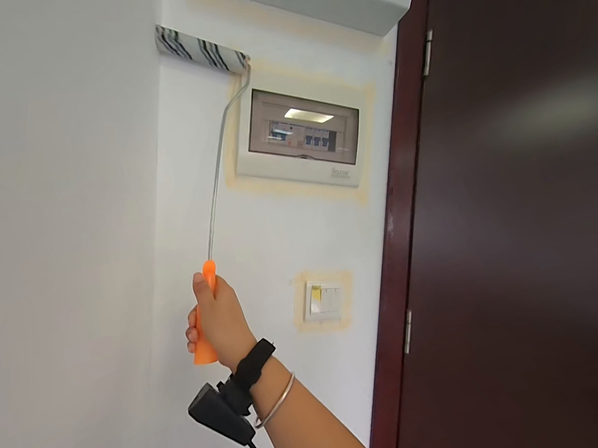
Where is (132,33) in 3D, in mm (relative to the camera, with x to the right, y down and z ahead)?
(-260, -297, 401)

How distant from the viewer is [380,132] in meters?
0.594

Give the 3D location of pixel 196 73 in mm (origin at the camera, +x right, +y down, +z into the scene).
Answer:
(-193, -282, 483)

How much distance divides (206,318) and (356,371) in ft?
1.481

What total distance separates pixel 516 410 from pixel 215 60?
7.195 feet

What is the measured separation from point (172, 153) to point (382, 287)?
21.19 inches

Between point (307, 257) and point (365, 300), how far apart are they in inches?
6.74

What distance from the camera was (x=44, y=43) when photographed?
12.80 inches

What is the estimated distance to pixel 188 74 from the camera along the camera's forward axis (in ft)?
1.569

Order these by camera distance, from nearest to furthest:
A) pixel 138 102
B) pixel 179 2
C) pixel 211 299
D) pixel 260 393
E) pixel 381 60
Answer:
pixel 260 393 < pixel 211 299 < pixel 138 102 < pixel 179 2 < pixel 381 60

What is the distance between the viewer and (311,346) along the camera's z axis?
0.569 metres

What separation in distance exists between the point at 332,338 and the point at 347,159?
15.91 inches

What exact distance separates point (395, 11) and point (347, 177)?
1.162ft

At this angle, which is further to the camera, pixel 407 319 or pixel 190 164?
pixel 407 319

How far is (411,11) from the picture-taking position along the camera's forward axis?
60.7 centimetres

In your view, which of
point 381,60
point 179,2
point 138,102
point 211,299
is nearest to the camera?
point 211,299

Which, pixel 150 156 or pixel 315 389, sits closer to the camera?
pixel 150 156

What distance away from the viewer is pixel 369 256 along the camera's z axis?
61.2cm

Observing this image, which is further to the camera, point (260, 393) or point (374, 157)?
point (374, 157)

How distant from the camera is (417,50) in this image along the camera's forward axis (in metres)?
0.608

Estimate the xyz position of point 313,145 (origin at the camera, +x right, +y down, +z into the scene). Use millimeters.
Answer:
(31, -167, 546)

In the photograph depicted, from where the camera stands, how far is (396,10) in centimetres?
53.2

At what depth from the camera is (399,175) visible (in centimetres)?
61.3
